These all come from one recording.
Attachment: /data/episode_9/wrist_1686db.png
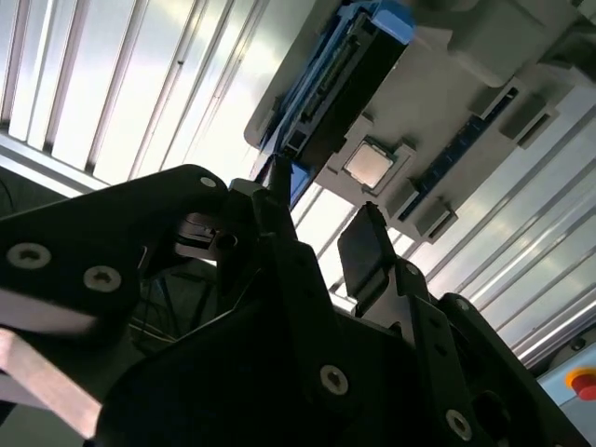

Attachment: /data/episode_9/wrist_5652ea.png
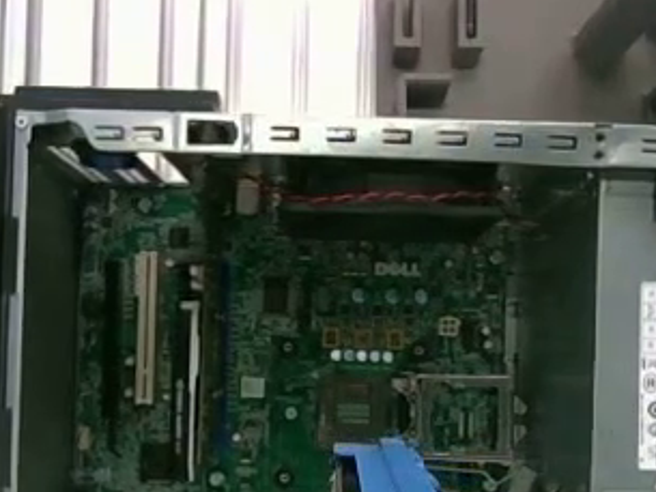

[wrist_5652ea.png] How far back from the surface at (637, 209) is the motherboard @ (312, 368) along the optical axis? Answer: 13.2 cm
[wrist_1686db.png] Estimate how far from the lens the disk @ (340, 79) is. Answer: 15.7 cm
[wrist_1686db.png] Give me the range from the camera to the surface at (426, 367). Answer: 7.7 cm
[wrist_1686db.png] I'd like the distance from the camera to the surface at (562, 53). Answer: 27.3 cm
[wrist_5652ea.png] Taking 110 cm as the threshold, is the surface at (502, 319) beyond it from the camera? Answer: no
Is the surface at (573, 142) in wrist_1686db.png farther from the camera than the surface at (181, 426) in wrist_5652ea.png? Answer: no
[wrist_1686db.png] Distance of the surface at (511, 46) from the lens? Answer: 15.6 cm
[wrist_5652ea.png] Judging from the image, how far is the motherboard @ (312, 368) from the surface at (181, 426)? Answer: 9.9 cm
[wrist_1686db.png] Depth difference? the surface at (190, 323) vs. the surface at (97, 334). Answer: 140.0 cm
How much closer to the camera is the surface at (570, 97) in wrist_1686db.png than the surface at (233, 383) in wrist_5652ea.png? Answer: 18.1 cm
